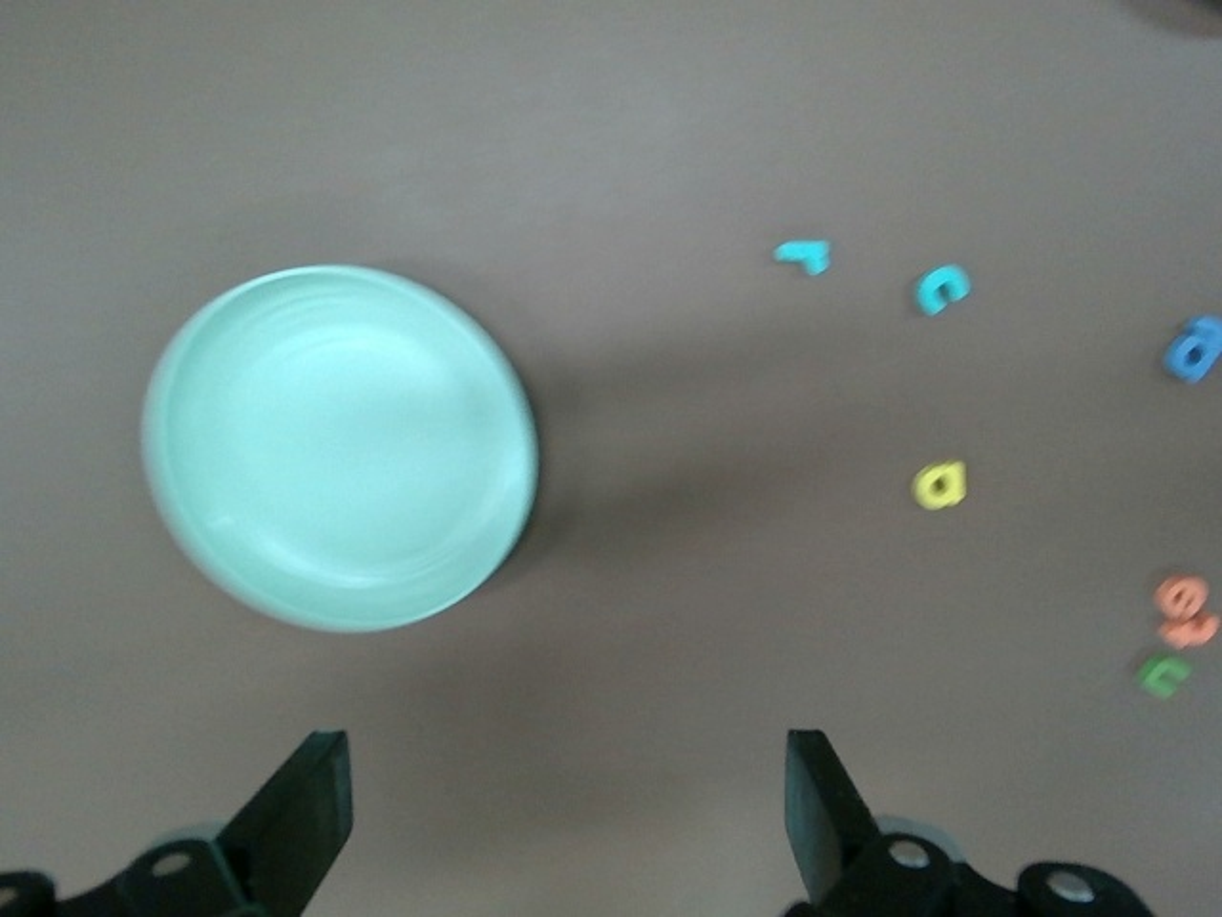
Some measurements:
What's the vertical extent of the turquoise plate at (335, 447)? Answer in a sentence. It's 2.3 cm tall.
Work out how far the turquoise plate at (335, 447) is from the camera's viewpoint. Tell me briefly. 40.6 cm.
